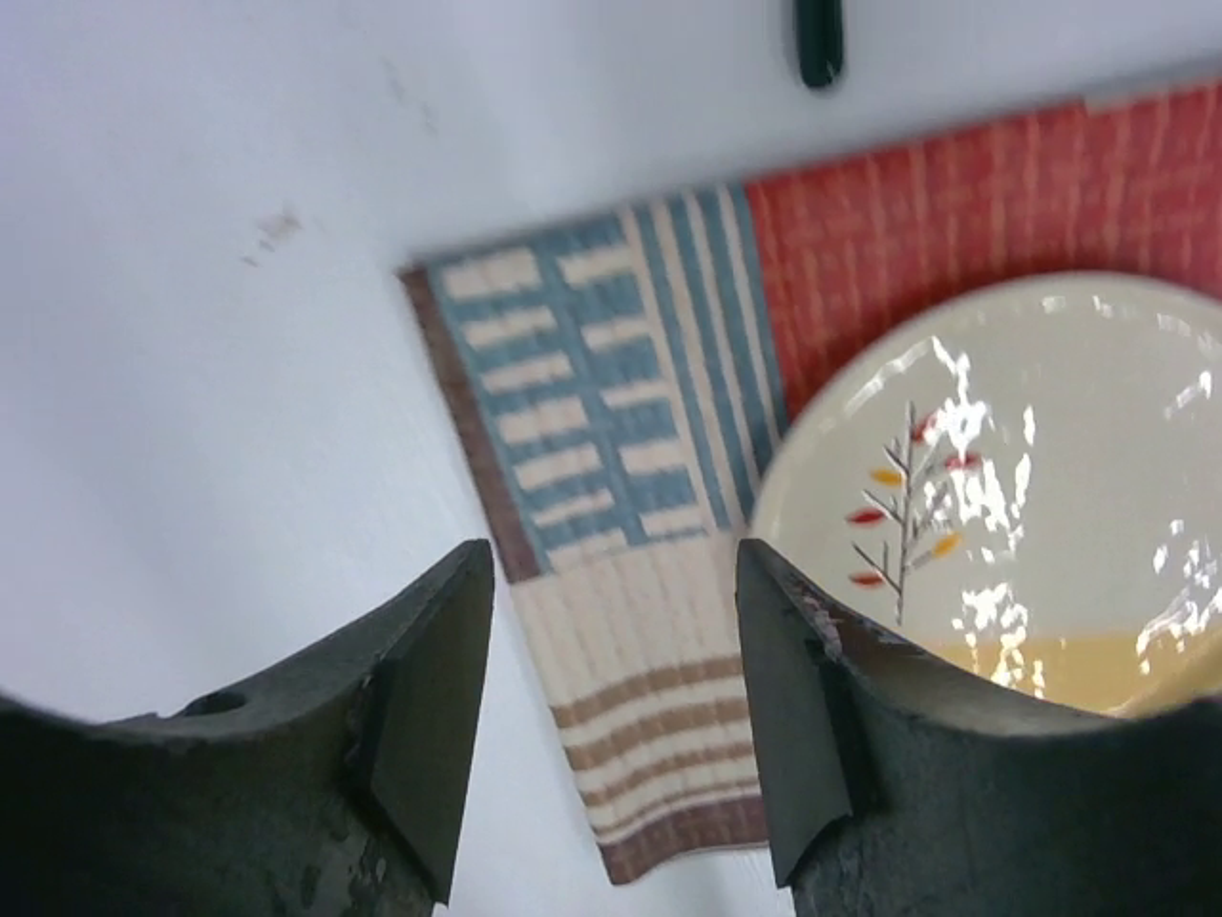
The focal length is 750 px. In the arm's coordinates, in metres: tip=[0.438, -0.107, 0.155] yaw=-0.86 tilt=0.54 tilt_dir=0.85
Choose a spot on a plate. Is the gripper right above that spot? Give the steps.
Plate: pixel (999, 486)
Where the gripper would land: (645, 385)
Gap right in the picture ≈ 0.133 m
Gap up in the picture ≈ -0.037 m
Picture right, in the arm's axes = (cos(yaw), sin(yaw)) = (cos(-0.86), sin(-0.86)) = (0.652, -0.758)
Picture up, in the arm's axes = (-sin(yaw), cos(yaw)) = (0.758, 0.652)
Move = gap right × picture right + gap up × picture up = 0.133 × (0.652, -0.758) + (-0.037) × (0.758, 0.652) = (0.059, -0.125) m
Goal = tip + move = (0.438, -0.107) + (0.059, -0.125) = (0.497, -0.232) m
Distance to move = √(0.059² + (-0.125)²) = 0.138 m
Lined up (within 0.02 m)? 0.138 ≥ 0.02, so no
